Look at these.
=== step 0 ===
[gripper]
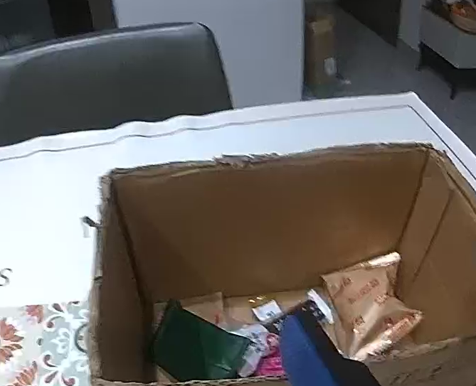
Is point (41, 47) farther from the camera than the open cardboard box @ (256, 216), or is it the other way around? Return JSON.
{"result": "point (41, 47)"}
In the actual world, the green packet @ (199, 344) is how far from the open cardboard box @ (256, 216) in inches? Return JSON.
{"result_in": 3.8}
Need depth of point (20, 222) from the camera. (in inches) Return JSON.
{"result_in": 17.6}
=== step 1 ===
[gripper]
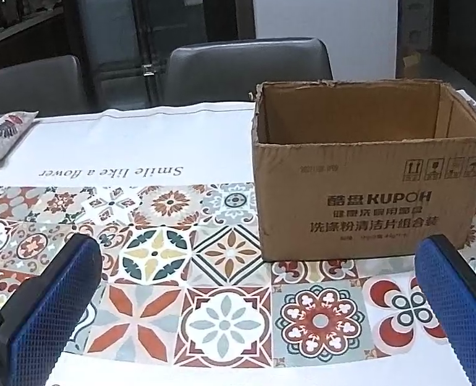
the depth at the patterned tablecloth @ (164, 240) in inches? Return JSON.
{"result_in": 18.2}
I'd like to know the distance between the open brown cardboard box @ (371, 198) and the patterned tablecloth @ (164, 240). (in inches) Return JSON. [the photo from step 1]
{"result_in": 9.9}
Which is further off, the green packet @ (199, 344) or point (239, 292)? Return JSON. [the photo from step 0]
{"result": "point (239, 292)"}
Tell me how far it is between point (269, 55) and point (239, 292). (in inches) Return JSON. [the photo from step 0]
{"result_in": 46.4}
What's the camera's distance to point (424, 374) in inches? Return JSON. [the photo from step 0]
{"result_in": 7.6}
